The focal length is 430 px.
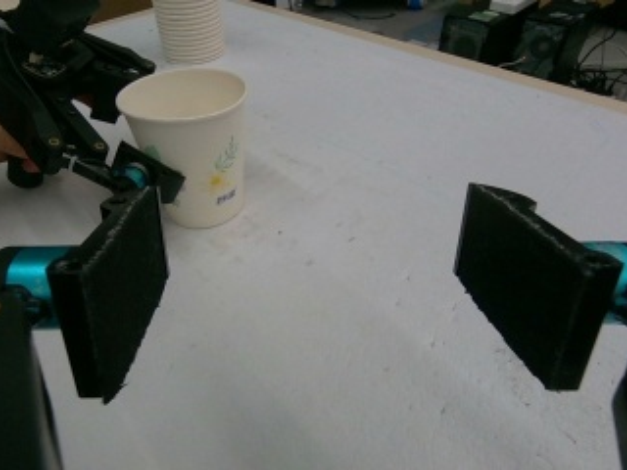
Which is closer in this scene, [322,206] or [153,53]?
[322,206]

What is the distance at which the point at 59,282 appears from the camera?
6.7 cm

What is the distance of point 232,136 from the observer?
0.240 m

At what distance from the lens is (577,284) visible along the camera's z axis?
75 mm

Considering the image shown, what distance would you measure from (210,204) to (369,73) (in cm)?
26.6

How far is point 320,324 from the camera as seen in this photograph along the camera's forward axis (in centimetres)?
21.8

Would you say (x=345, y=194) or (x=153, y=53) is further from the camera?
(x=153, y=53)

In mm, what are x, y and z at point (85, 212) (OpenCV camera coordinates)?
(-156, -15, 279)

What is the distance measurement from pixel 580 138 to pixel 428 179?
0.463ft

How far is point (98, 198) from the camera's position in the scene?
28.9cm

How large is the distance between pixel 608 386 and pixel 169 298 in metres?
0.213

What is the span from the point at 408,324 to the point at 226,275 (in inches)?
4.02

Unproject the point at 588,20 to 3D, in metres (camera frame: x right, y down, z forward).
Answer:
(0.960, -0.753, 1.568)

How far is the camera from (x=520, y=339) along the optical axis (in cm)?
9.0

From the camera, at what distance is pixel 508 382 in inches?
7.82

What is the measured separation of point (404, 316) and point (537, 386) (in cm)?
6.5

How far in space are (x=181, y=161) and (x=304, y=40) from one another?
1.145 ft

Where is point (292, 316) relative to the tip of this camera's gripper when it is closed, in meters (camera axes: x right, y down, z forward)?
(-0.010, 0.036, 0.109)

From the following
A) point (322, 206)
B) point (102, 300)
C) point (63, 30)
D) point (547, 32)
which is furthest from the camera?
point (547, 32)

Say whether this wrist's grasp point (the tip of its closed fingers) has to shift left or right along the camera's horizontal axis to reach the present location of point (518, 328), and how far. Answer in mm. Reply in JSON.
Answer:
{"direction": "right", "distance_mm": 42}

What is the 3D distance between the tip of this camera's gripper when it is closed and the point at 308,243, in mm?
148

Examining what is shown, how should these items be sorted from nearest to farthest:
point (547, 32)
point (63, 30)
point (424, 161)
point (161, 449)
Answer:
point (161, 449) → point (63, 30) → point (424, 161) → point (547, 32)

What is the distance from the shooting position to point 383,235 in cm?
26.6

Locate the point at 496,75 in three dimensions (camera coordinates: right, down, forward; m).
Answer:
(0.181, -0.159, 0.439)

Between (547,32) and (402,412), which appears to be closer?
(402,412)

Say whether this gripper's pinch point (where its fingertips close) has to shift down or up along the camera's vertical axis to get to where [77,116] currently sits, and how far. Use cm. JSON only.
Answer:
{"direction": "up", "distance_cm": 7.2}

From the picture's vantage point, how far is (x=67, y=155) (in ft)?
0.692
